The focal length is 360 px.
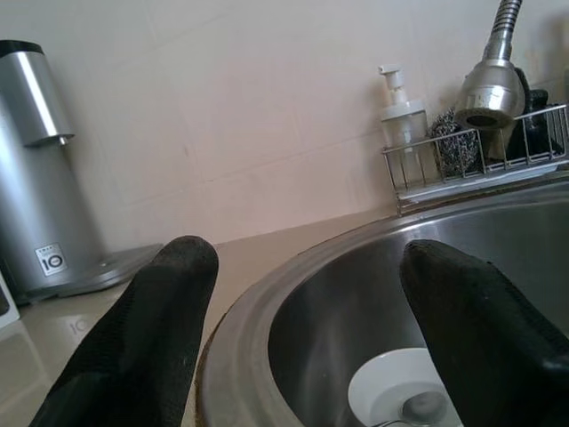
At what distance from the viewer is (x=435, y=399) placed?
0.35 meters

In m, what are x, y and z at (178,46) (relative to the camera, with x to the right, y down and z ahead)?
(-0.171, -0.263, 0.569)

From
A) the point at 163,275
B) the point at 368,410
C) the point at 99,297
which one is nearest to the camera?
the point at 163,275

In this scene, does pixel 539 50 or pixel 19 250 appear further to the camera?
pixel 19 250

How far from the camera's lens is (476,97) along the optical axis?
0.816 feet

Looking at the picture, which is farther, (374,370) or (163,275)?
(374,370)

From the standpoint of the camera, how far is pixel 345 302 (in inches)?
15.13

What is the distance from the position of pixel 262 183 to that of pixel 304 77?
17.5 cm

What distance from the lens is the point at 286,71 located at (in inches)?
20.98

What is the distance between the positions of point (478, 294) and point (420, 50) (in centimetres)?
48.7

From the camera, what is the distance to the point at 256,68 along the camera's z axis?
54.4 centimetres

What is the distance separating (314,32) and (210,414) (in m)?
0.48

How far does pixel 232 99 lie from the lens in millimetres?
567

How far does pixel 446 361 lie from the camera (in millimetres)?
81

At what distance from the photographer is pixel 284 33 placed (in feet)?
1.71

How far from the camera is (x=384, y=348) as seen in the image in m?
0.40

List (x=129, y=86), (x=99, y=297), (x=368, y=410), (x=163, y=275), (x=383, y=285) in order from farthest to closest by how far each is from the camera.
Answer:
(x=129, y=86)
(x=99, y=297)
(x=383, y=285)
(x=368, y=410)
(x=163, y=275)

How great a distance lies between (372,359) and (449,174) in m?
0.24

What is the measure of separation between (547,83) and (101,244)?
2.481 feet

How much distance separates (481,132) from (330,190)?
0.22 metres

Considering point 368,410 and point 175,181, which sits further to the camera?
point 175,181

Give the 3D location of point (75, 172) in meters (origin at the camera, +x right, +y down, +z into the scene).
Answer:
(-0.403, -0.078, 0.685)

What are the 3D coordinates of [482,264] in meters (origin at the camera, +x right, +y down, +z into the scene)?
(0.041, 0.011, 0.075)
